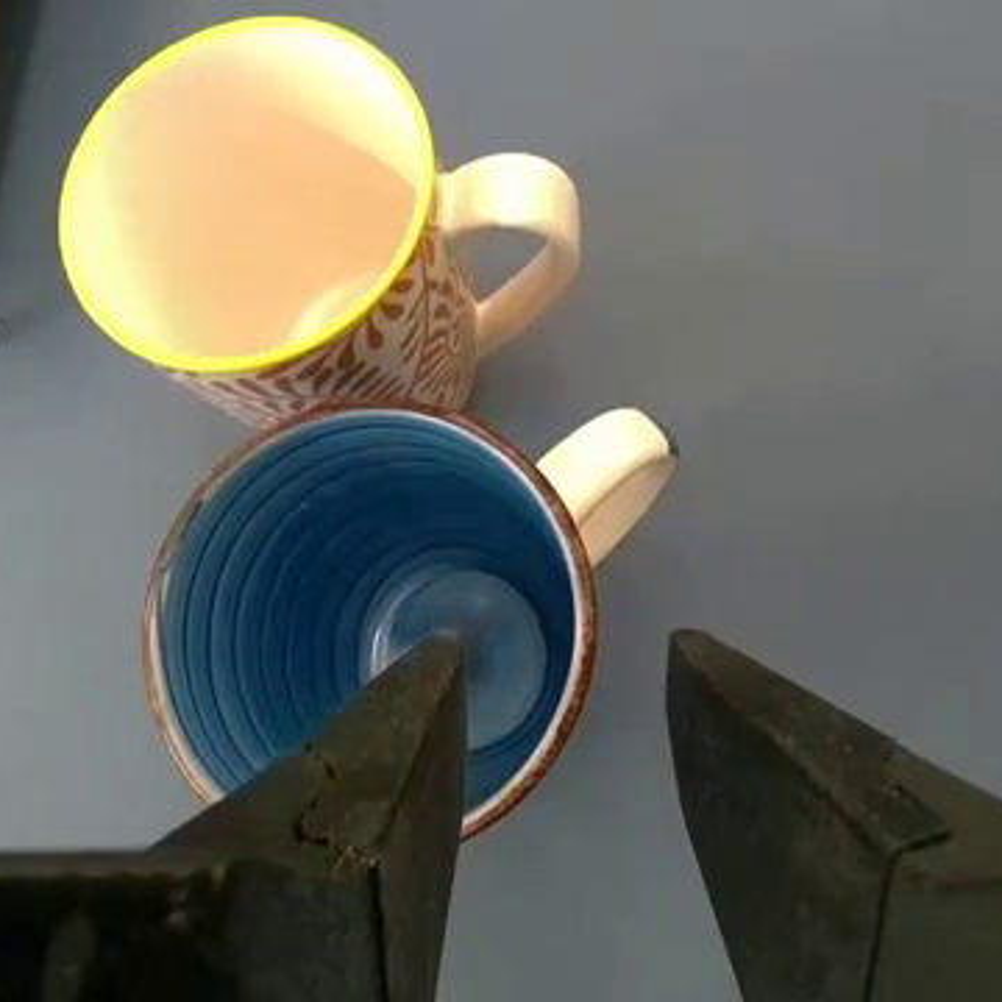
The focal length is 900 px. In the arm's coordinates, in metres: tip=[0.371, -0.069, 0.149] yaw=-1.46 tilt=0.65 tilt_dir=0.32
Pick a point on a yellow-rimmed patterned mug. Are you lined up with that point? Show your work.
Yellow-rimmed patterned mug: at (257, 193)
Spot straight below the gripper: (612, 729)
Offset right in the image ≈ -0.079 m
Offset up in the image ≈ 0.129 m
Image right, in the arm's axes = (cos(yaw), sin(yaw)) = (cos(-1.46), sin(-1.46)) = (0.111, -0.994)
Image up, in the arm's axes = (-sin(yaw), cos(yaw)) = (0.994, 0.111)
Move = offset right · image right + offset up · image up = -0.079 · (0.111, -0.994) + 0.129 · (0.994, 0.111) = (0.119, 0.093) m
New position = tip + move = (0.371, -0.069) + (0.119, 0.093) = (0.490, 0.024) m
Length of the move = √(0.119² + 0.093²) = 0.151 m
Lined up (within 0.02 m)? 0.151 ≥ 0.02, so no
